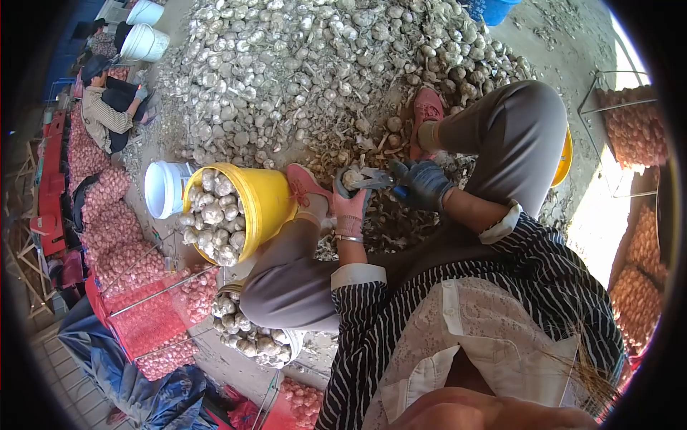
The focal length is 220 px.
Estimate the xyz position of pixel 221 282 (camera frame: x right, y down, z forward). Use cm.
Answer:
(-62.3, 36.6, 100.1)

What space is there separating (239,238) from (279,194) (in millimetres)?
216

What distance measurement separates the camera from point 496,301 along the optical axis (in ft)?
0.666

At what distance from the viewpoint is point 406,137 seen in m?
0.646

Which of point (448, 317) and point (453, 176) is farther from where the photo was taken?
point (453, 176)

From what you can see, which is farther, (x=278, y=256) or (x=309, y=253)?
(x=309, y=253)

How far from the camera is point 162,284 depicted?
1110 mm

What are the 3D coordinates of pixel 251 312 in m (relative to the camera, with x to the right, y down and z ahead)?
(-0.198, 0.222, 0.428)

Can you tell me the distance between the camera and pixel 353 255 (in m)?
0.442

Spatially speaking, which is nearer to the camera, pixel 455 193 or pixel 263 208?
pixel 455 193

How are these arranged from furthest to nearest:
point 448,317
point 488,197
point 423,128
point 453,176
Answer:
point 453,176 → point 423,128 → point 488,197 → point 448,317

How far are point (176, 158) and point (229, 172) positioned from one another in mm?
793

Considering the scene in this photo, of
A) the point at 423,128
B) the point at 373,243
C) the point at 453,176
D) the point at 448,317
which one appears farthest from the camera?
the point at 373,243

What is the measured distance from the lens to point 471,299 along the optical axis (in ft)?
0.774

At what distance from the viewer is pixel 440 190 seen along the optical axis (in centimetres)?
39.6

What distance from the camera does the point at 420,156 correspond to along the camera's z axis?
2.011 feet

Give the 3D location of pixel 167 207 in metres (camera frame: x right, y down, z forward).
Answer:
(-0.729, -0.021, 0.723)

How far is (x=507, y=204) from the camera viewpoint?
332mm

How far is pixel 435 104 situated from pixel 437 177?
331 mm

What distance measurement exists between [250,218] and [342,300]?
297mm

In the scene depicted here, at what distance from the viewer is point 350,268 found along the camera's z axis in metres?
0.426

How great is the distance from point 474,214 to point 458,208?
3.4cm

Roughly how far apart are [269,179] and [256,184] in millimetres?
103
